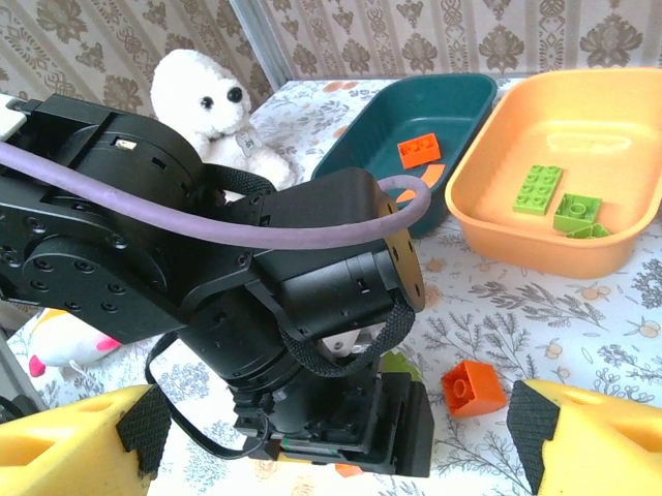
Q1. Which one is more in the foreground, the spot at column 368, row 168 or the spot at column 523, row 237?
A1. Going with the spot at column 523, row 237.

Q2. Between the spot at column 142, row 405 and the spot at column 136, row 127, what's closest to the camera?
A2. The spot at column 142, row 405 sits closer.

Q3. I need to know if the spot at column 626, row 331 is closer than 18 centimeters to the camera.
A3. no

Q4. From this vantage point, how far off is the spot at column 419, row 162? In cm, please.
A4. The camera is 51.3 centimeters from the spot at column 419, row 162.

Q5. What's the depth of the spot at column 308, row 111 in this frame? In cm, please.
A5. Roughly 74.7 centimeters from the viewpoint.

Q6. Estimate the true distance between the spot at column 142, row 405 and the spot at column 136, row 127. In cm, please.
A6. 12.1 centimeters

